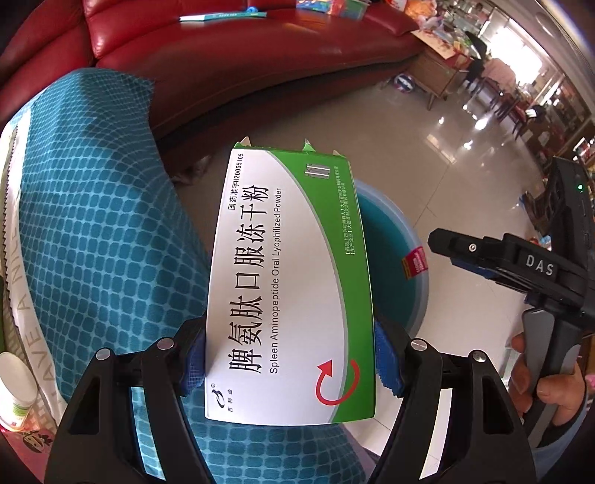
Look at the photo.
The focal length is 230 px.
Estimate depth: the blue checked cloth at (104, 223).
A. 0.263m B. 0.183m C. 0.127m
C
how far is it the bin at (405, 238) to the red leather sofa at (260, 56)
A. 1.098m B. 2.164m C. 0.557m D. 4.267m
C
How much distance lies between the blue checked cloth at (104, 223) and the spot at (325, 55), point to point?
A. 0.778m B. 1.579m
A
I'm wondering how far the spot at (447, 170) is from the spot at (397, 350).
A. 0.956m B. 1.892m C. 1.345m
C
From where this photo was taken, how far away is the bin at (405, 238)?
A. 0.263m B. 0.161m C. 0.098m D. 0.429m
A
